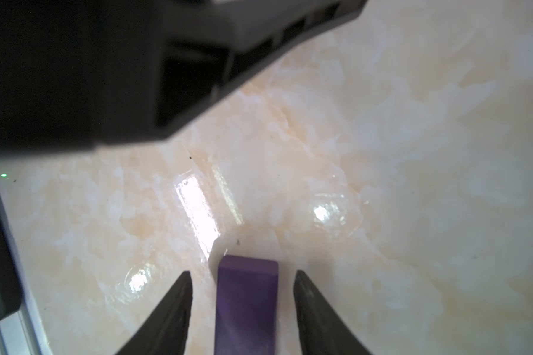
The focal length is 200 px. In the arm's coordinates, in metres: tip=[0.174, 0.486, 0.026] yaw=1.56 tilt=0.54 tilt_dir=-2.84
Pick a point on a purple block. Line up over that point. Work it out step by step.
Purple block: pixel (245, 307)
Spot straight below the gripper: (243, 283)
Gap right in the picture ≈ 0.001 m
Gap up in the picture ≈ -0.009 m
Picture right, in the arm's axes = (cos(yaw), sin(yaw)) = (cos(1.56), sin(1.56)) = (0.011, 1.000)
Picture up, in the arm's axes = (-sin(yaw), cos(yaw)) = (-1.000, 0.011)
Move = gap right × picture right + gap up × picture up = 0.001 × (0.011, 1.000) + (-0.009) × (-1.000, 0.011) = (0.009, 0.001) m
Target = tip + move = (0.174, 0.486) + (0.009, 0.001) = (0.183, 0.487) m
Length of the move = √(0.009² + 0.001²) = 0.009 m
Lined up to begin with (within 0.02 m)? 0.009 < 0.02, so yes
